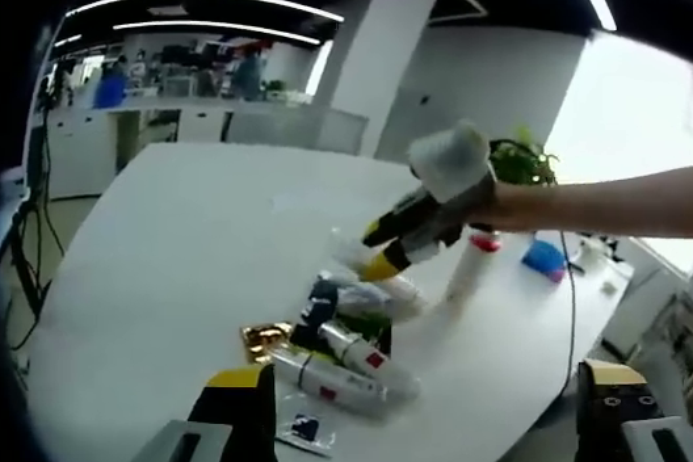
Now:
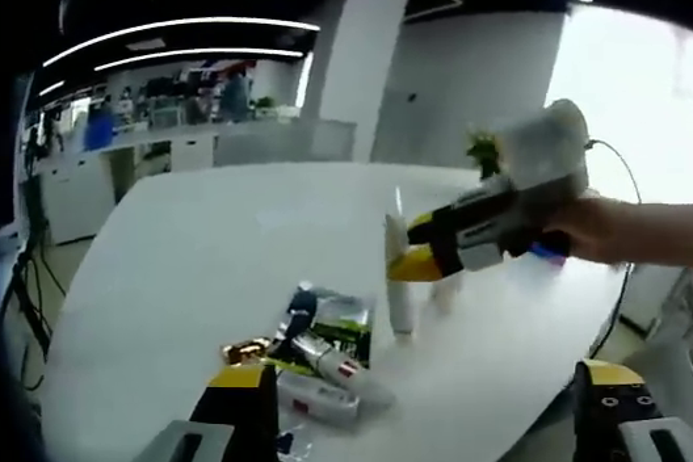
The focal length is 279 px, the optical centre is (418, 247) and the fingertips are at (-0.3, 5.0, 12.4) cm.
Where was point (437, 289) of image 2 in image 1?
[454, 291]
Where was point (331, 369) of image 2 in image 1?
[358, 358]
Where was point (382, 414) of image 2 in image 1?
[408, 403]
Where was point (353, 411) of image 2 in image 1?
[382, 400]
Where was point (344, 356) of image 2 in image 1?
[370, 347]
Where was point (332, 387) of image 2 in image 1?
[359, 376]
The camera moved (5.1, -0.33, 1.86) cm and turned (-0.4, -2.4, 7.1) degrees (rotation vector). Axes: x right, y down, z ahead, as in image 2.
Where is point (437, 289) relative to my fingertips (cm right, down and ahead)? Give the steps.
Same point in image 1: (454, 291)
Lens distortion: small
With the camera's turn undone = (454, 291) rotated by (0.4, 2.4, -7.1) degrees = (471, 284)
Disparity in x = 471 - 437 = 34 px
Pixels from centre = 471 - 418 = 53 px
Depth = (focal length * move right - pixels from centre * move ahead) / disparity = (279 * 5.1 - 53 * 1.86) / 34 = (1422.9 - 98.58) / 34 = 1324.32 / 34 = 39.0 cm
Right of the camera = (x - centre x) * depth / focal length = (437 - 418) * 39.0 / 279 = 2.7 cm
Down from the camera = (y - centre y) * depth / focal length = (289 - 247) * 39.0 / 279 = 5.9 cm
Offset = (right, down, depth) - fingertips = (2.7, 5.9, 39.0) - (-0.3, 5.0, 12.4) = (3.0, 0.9, 26.6) cm
Between the fingers? no
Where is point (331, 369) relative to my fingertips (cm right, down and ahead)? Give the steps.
Same point in image 1: (358, 358)
Lens distortion: too large to triangulate
Depth: about 24.4 cm
Right of the camera: about -8.5 cm
Down from the camera: about 11.9 cm
Offset = (right, down, depth) - fingertips = (-8.5, 11.9, 24.4) - (-0.3, 5.0, 12.4) = (-8.2, 6.9, 12.0) cm
Between the fingers? no
